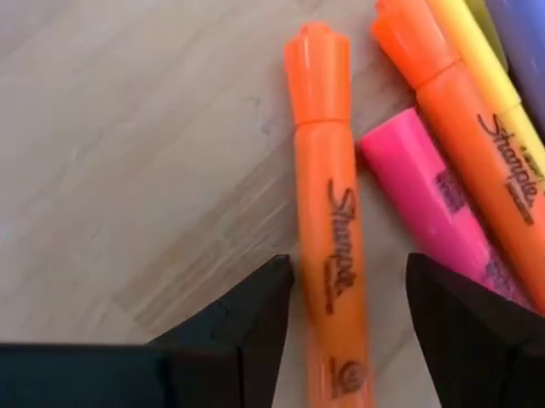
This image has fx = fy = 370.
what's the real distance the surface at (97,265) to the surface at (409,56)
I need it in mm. Roughly 106 millimeters.
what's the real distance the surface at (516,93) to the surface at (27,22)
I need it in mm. Roughly 140 millimeters.
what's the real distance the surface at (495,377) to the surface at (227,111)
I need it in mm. Roughly 89 millimeters.
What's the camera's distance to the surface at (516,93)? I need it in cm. Roughly 9.9 centimeters.
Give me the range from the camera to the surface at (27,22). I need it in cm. Roughly 11.0 centimeters.
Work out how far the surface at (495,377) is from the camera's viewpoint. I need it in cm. Roughly 6.0 centimeters.
